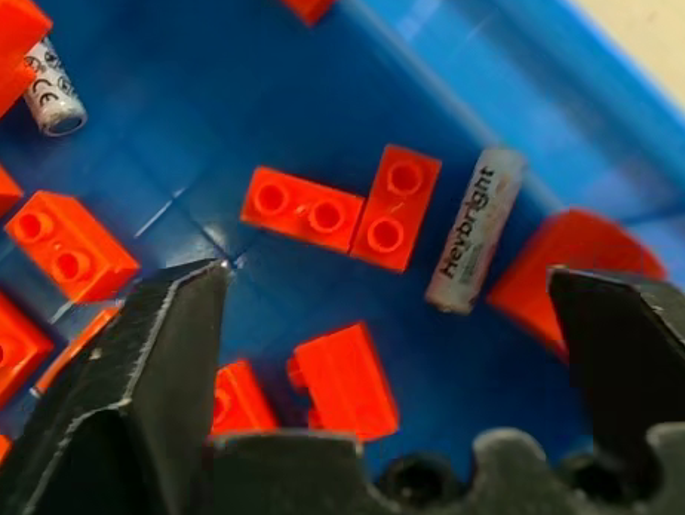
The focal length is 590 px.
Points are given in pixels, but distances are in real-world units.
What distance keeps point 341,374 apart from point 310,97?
0.08 meters

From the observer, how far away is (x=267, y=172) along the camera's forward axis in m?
0.16

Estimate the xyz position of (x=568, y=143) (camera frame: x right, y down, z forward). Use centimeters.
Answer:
(6.4, -3.3, 16.5)

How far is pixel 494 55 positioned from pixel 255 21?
0.07 metres

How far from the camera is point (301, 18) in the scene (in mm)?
176

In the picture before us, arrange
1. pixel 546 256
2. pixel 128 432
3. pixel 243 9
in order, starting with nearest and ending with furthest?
pixel 128 432, pixel 546 256, pixel 243 9

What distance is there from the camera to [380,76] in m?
0.17

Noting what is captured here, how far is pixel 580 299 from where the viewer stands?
9.2 centimetres

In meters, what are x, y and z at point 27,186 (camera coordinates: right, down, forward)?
(-0.099, -0.022, 0.184)

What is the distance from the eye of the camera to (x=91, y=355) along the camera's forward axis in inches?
2.60

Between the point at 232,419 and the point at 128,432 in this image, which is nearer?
the point at 128,432

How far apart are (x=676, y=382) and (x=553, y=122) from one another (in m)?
0.12

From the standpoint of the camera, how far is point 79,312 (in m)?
0.18

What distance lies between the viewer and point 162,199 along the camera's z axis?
0.597ft

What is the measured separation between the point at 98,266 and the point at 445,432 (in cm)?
11.0

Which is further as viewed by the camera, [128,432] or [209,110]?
[209,110]

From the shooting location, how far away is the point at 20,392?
0.594ft
